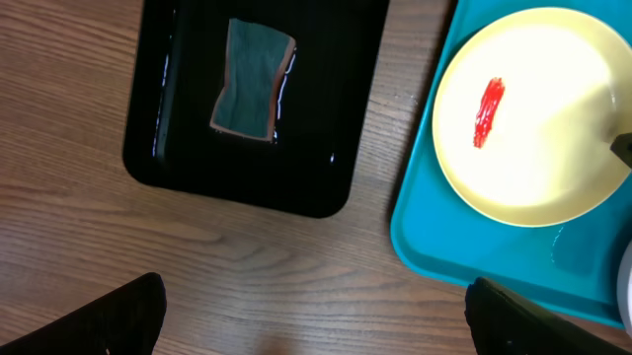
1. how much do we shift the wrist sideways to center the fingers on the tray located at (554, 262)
Right 23.3 cm.
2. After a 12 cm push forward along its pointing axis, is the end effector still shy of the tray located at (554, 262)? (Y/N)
Y.
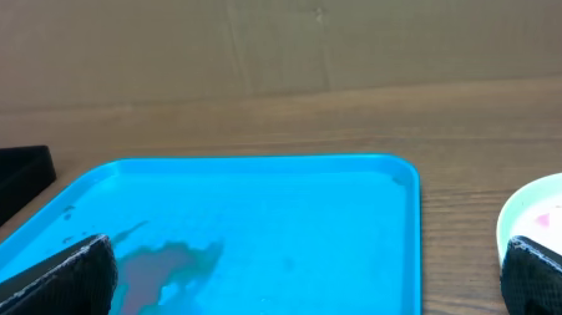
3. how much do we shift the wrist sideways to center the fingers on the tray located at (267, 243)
Left 3.7 cm.
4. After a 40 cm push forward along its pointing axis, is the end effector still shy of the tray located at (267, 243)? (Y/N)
N.
